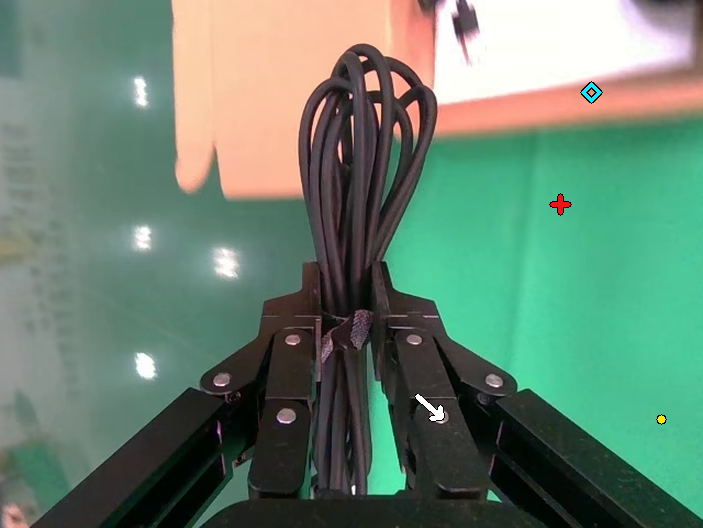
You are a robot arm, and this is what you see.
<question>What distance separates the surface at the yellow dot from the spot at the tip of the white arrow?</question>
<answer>approx. 24.5cm</answer>
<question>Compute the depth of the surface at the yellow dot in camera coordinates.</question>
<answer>approx. 27.6cm</answer>
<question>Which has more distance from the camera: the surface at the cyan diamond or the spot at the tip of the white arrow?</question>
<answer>the surface at the cyan diamond</answer>
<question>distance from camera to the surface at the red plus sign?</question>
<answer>approx. 29.4cm</answer>
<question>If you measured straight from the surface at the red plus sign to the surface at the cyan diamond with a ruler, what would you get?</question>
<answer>approx. 6.3cm</answer>
